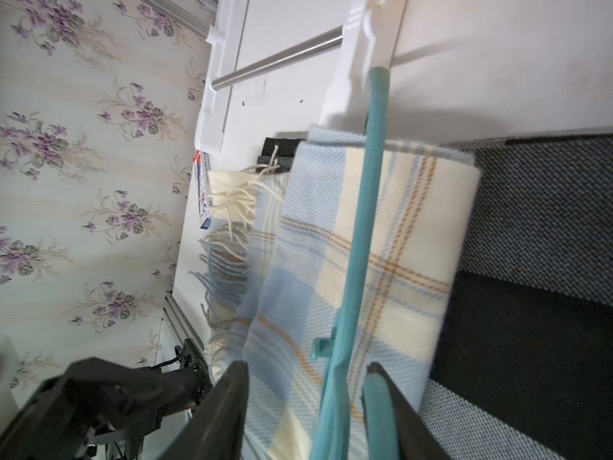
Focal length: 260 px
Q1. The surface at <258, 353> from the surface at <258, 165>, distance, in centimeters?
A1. approximately 22.1 cm

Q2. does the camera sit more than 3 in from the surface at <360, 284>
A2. yes

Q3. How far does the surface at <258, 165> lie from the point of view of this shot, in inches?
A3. approximately 13.9 in

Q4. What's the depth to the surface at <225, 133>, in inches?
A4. approximately 19.9 in

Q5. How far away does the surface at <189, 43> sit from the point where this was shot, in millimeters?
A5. approximately 631 mm

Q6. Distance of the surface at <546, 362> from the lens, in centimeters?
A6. approximately 14.1 cm

